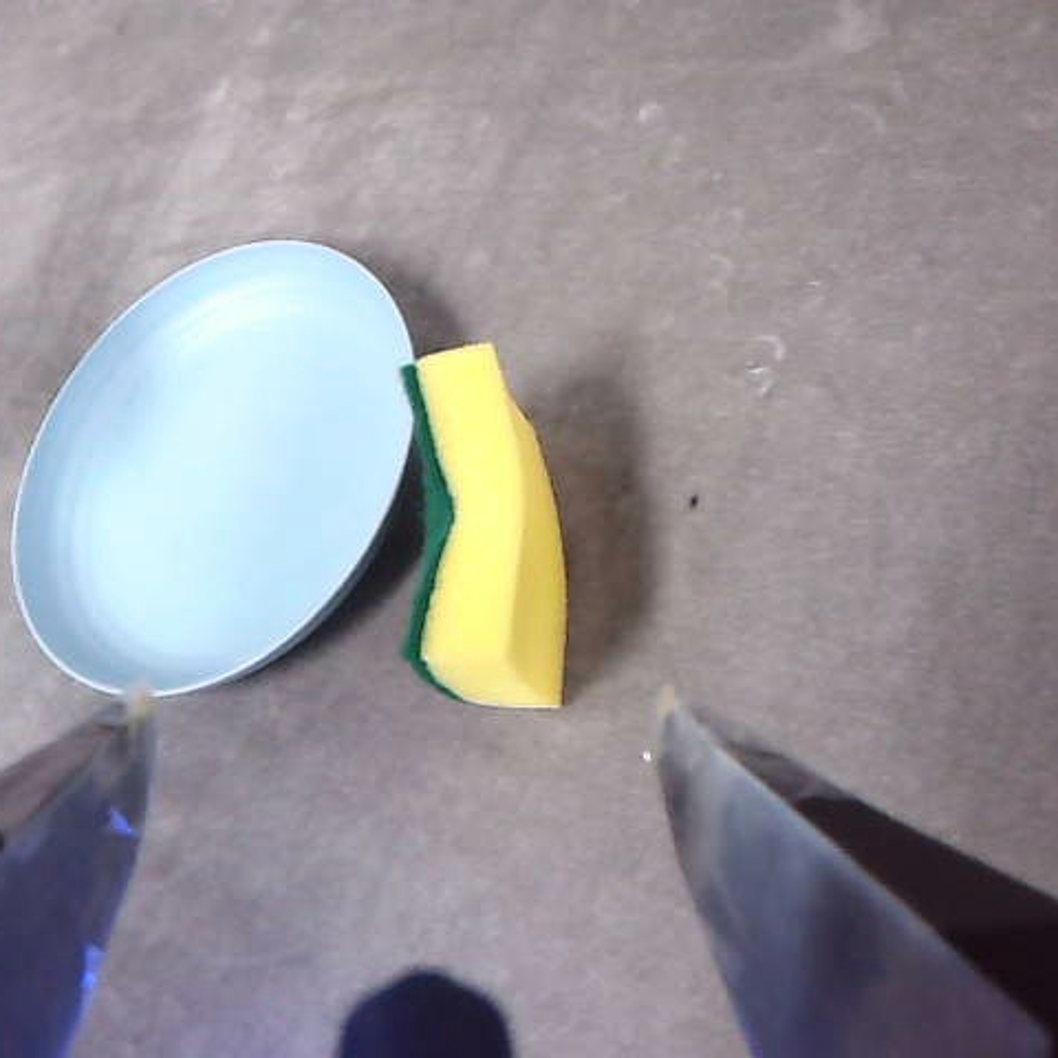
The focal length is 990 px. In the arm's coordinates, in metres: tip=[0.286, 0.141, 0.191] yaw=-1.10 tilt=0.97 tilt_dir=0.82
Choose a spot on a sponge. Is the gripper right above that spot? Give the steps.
Sponge: pixel (488, 629)
Spot straight below the gripper: (691, 914)
Gap right in the image ≈ -0.032 m
Gap up in the image ≈ 0.065 m
Image right, in the arm's axes = (cos(yaw), sin(yaw)) = (cos(-1.10), sin(-1.10)) = (0.454, -0.891)
Image up, in the arm's axes = (-sin(yaw), cos(yaw)) = (0.891, 0.454)
Move = gap right * image right + gap up * image up = -0.032 * (0.454, -0.891) + 0.065 * (0.891, 0.454) = (0.043, 0.058) m
Target = tip + move = (0.286, 0.141) + (0.043, 0.058) = (0.329, 0.199) m
Distance to move = sqrt(0.043^2 + 0.058^2) = 0.072 m
Lined up (within 0.02 m)? 0.072 >= 0.02, so no
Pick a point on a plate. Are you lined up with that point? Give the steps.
Plate: pixel (212, 472)
Spot straight below the gripper: (691, 914)
Gap right in the image ≈ -0.178 m
Gap up in the image ≈ 0.187 m
Image right, in the arm's axes = (cos(yaw), sin(yaw)) = (cos(-1.10), sin(-1.10)) = (0.454, -0.891)
Image up, in the arm's axes = (-sin(yaw), cos(yaw)) = (0.891, 0.454)
Move = gap right * image right + gap up * image up = -0.178 * (0.454, -0.891) + 0.187 * (0.891, 0.454) = (0.086, 0.243) m
Target = tip + move = (0.286, 0.141) + (0.086, 0.243) = (0.372, 0.384) m
Distance to move = sqrt(0.086^2 + 0.243^2) = 0.258 m
Lined up (within 0.02 m)? 0.258 >= 0.02, so no
